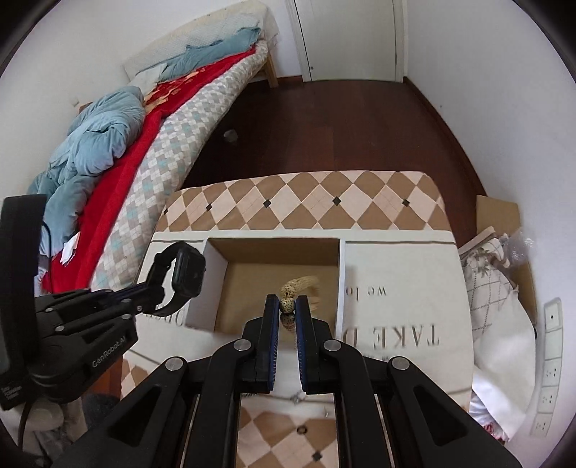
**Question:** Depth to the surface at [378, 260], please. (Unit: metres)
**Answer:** 0.296

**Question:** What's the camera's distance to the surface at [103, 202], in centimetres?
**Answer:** 45.5

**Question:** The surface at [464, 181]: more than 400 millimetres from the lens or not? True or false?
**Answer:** true

